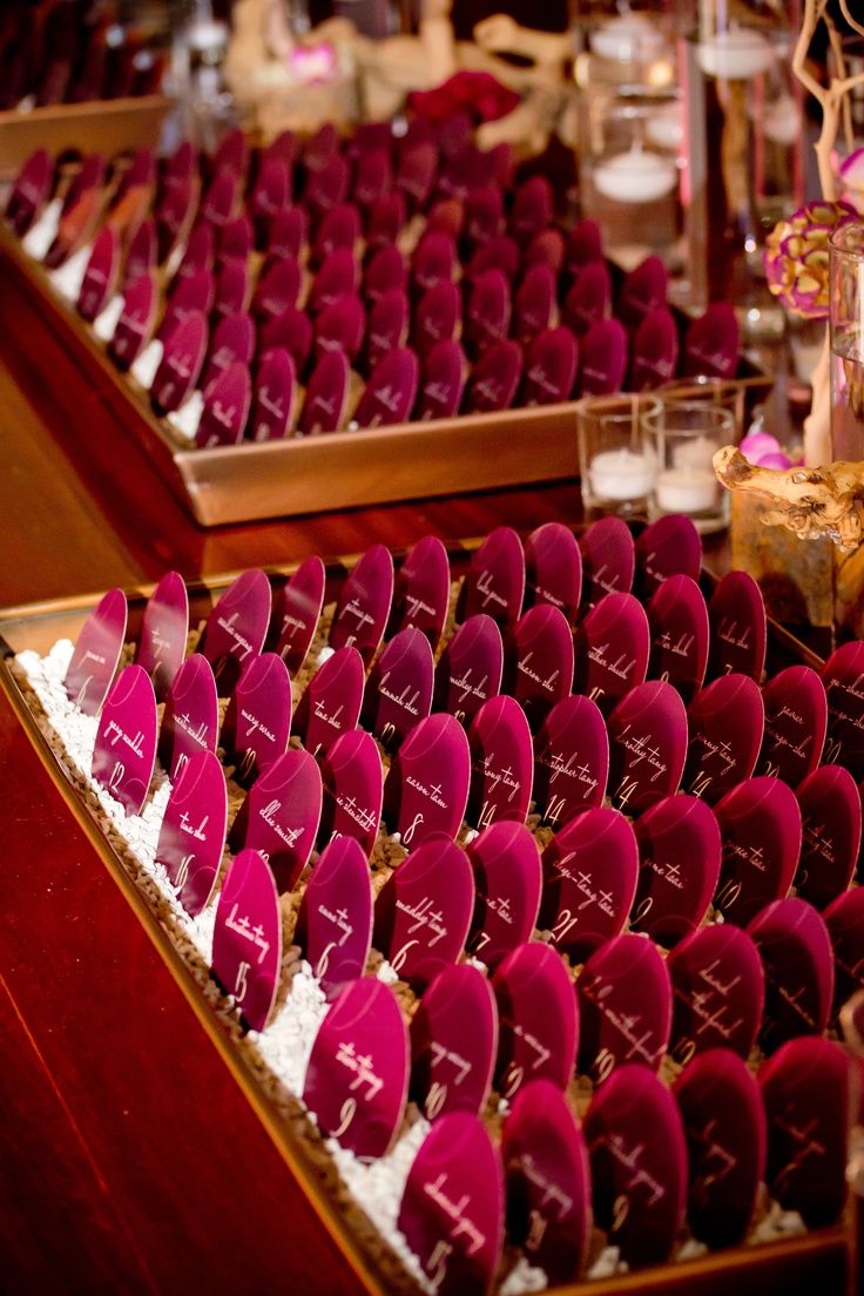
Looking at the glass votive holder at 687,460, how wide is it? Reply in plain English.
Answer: About 5.4 centimeters across.
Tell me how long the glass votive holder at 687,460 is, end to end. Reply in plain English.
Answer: I make the glass votive holder at 687,460 about 8.2 centimeters.
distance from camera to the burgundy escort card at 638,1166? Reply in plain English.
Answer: About 95.6 centimeters.
